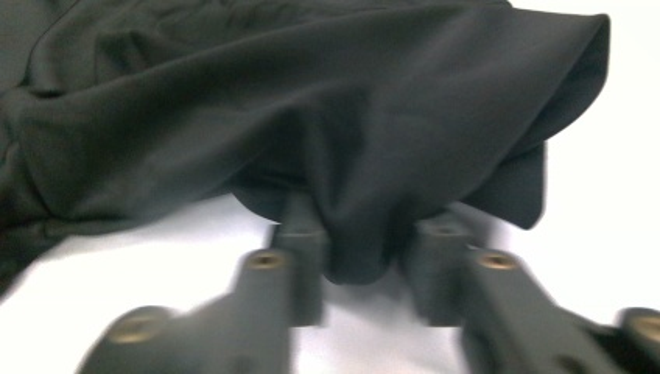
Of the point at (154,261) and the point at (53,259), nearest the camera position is the point at (53,259).
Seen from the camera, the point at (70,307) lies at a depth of 4.0 in.
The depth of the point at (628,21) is 6.8 in.
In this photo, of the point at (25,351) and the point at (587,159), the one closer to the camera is the point at (25,351).
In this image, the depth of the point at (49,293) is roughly 4.1 in.
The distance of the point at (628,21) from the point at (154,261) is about 9.6 in.
